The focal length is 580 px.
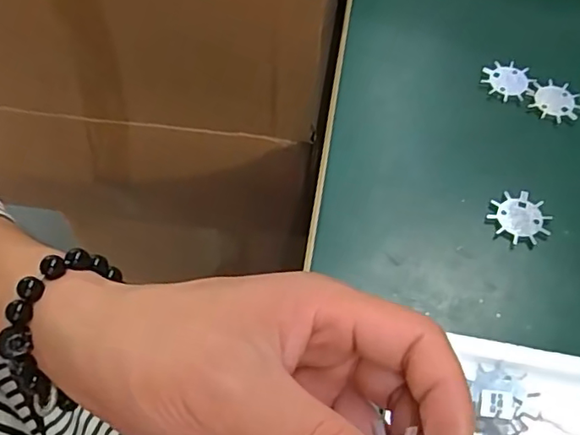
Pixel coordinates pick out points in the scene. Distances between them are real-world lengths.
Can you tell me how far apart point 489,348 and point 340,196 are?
14.8 centimetres

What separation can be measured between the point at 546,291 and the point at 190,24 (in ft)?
1.173

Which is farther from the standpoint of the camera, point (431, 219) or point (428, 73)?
point (428, 73)

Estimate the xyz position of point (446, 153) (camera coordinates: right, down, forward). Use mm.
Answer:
(114, -47, 421)

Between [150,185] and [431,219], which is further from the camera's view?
[150,185]

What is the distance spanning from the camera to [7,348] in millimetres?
214

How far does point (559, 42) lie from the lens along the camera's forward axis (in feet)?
1.844

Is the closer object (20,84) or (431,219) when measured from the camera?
(431,219)

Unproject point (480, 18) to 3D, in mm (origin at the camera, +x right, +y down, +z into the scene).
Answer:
(166, -173, 509)

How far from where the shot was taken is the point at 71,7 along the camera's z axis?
50.9 centimetres

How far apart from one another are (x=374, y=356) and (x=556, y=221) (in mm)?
241

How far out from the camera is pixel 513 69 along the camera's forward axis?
452mm

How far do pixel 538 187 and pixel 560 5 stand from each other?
0.866ft

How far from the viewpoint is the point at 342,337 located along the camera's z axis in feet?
0.637

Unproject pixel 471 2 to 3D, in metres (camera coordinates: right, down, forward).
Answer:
(0.161, -0.191, 0.521)

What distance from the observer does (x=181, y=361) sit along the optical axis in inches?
6.69

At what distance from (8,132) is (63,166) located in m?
0.064

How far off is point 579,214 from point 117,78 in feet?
1.401

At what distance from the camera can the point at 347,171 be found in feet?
1.380

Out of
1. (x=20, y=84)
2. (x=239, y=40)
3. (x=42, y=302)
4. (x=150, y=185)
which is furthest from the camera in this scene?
(x=150, y=185)

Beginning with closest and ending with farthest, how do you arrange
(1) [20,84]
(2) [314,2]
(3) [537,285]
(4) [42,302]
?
1. (4) [42,302]
2. (3) [537,285]
3. (2) [314,2]
4. (1) [20,84]

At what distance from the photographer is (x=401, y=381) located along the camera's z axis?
0.666 feet

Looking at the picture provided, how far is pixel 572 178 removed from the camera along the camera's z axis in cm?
39.4
